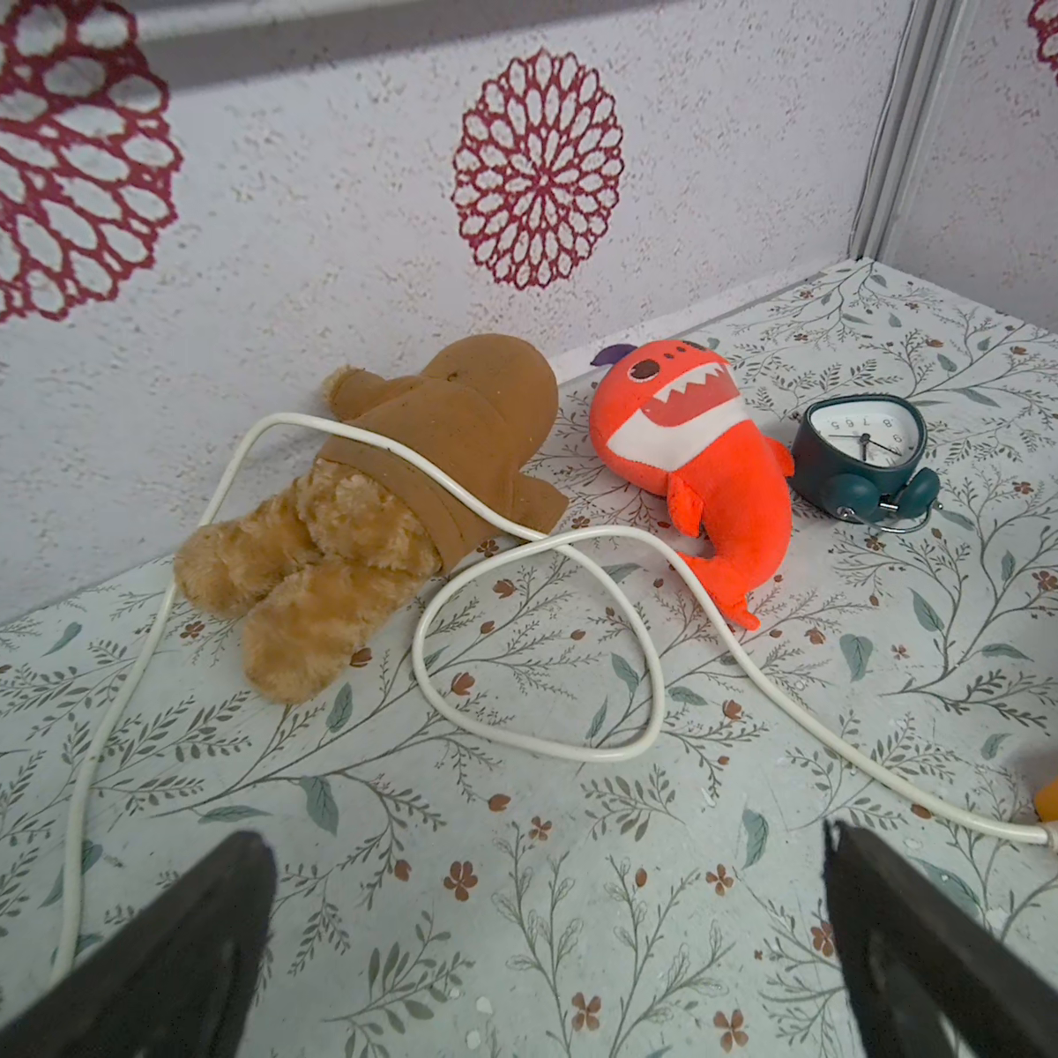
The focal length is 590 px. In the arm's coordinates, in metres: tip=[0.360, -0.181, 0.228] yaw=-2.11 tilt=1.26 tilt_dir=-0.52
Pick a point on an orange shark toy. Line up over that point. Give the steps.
Orange shark toy: at (714, 469)
Spot straight below the gripper: (607, 1049)
Error right in the image ≈ 0.089 m
Error up in the image ≈ 0.278 m
Image right, in the arm's axes = (cos(yaw), sin(yaw)) = (cos(-2.11), sin(-2.11)) = (-0.513, -0.858)
Image up, in the arm's axes = (-sin(yaw), cos(yaw)) = (0.858, -0.513)
Move = error right × image right + error up × image up = 0.089 × (-0.513, -0.858) + 0.278 × (0.858, -0.513) = (0.193, -0.219) m
Target = tip + move = (0.360, -0.181) + (0.193, -0.219) = (0.553, -0.400) m
Distance to move = √(0.193² + (-0.219)²) = 0.292 m
Lined up to begin with (within 0.02 m)? 0.292 ≥ 0.02, so no
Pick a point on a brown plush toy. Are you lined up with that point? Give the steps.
Brown plush toy: at (404, 496)
Spot straight below the gripper: (607, 1049)
Error right in the image ≈ -0.110 m
Error up in the image ≈ 0.238 m
Image right, in the arm's axes = (cos(yaw), sin(yaw)) = (cos(-2.11), sin(-2.11)) = (-0.513, -0.858)
Image up, in the arm's axes = (-sin(yaw), cos(yaw)) = (0.858, -0.513)
Move = error right × image right + error up × image up = -0.110 × (-0.513, -0.858) + 0.238 × (0.858, -0.513) = (0.261, -0.028) m
Target = tip + move = (0.360, -0.181) + (0.261, -0.028) = (0.621, -0.209) m
Distance to move = √(0.261² + (-0.028)²) = 0.262 m
Lined up (within 0.02 m)? 0.262 ≥ 0.02, so no
